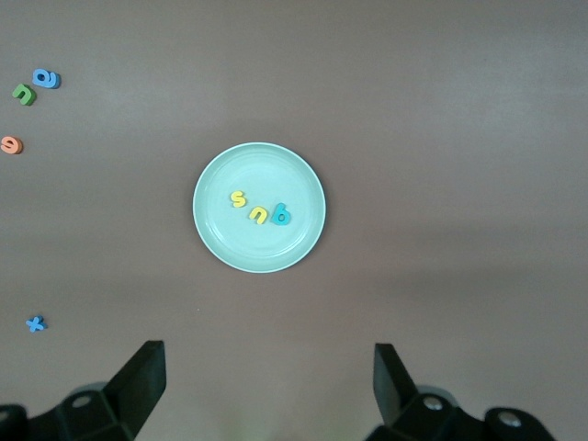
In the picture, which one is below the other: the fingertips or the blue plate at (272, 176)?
the fingertips

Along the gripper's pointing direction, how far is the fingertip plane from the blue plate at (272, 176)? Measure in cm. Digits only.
39.2

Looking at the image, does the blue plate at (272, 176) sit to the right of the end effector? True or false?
false

